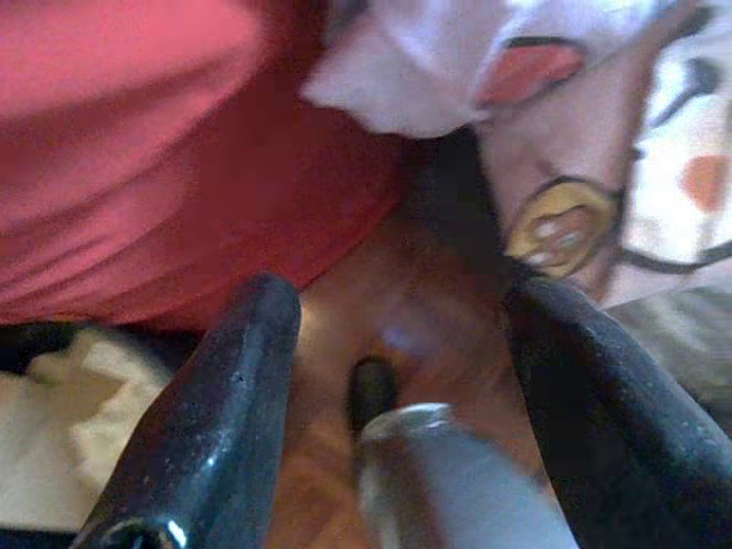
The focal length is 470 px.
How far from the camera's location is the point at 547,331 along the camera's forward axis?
0.266 feet

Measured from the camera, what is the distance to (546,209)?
0.273m

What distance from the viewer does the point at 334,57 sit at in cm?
21.4

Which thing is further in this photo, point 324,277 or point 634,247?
point 324,277

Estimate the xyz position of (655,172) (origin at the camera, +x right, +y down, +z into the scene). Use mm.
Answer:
(145, -51, 229)

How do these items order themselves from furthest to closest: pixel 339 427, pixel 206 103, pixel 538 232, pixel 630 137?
pixel 339 427 > pixel 538 232 > pixel 630 137 > pixel 206 103

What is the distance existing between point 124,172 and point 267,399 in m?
0.173

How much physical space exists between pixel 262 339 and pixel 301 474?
2.096 ft

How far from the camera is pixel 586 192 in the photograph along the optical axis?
0.253m

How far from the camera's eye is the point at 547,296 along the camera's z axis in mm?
86

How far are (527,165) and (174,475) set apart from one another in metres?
0.270

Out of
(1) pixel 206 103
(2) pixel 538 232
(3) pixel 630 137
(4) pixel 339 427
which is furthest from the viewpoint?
(4) pixel 339 427

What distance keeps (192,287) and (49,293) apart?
0.116 metres

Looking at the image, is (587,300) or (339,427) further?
(339,427)

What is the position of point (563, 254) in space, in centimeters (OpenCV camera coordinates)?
(11.9, -1.1, 27.8)

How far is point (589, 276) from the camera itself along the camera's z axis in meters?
0.281

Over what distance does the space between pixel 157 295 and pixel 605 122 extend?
0.314 metres

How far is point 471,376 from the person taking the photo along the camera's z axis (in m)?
0.650

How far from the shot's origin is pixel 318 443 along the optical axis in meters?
0.647

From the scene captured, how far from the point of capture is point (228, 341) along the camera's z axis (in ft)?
0.227

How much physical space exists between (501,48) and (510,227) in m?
0.126

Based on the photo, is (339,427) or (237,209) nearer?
(237,209)

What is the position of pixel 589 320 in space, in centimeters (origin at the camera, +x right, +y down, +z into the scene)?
(3.6, 0.8, 7.4)
